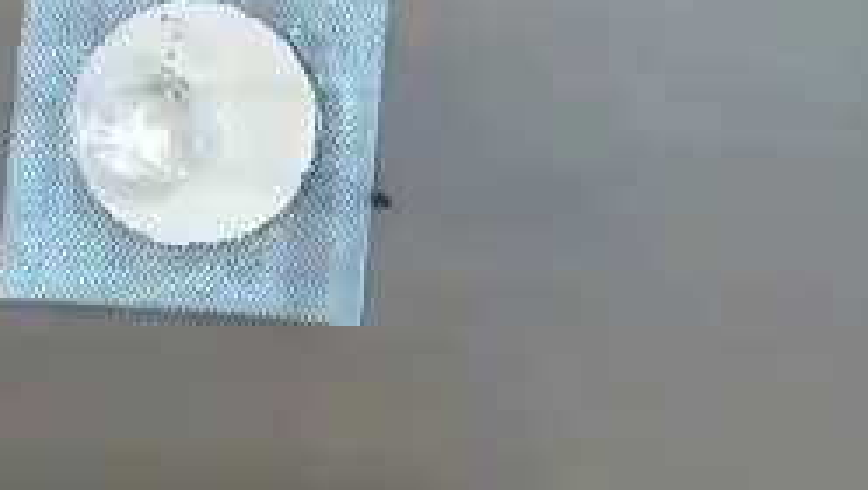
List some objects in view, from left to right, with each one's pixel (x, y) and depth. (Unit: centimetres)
1. clear glass bulb: [145, 131]; 45.1 cm
2. white round disc: [194, 120]; 45.5 cm

